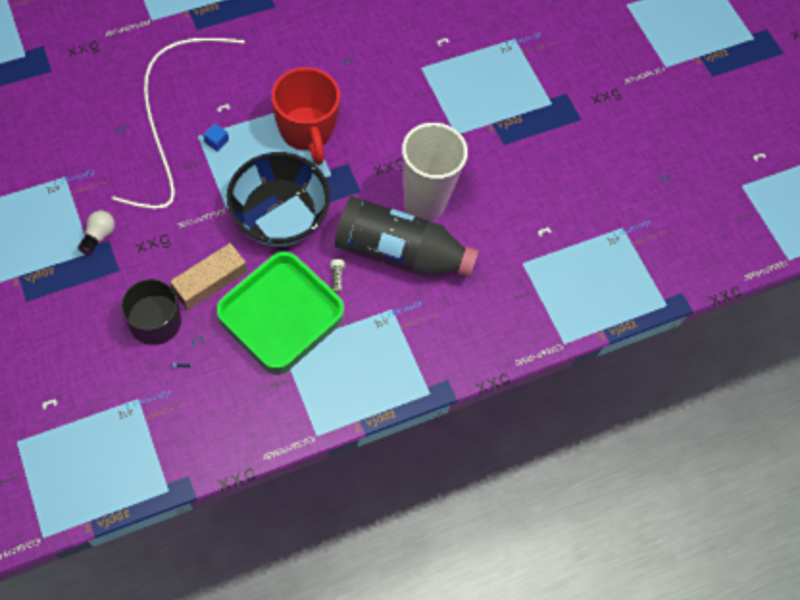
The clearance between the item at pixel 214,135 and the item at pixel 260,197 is 2 in.
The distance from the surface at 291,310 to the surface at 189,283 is 4 in.
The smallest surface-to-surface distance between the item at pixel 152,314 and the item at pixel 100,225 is 3 in.
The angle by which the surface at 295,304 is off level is 0°.
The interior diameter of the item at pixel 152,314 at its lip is 2 in.
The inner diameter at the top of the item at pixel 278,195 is 4 in.
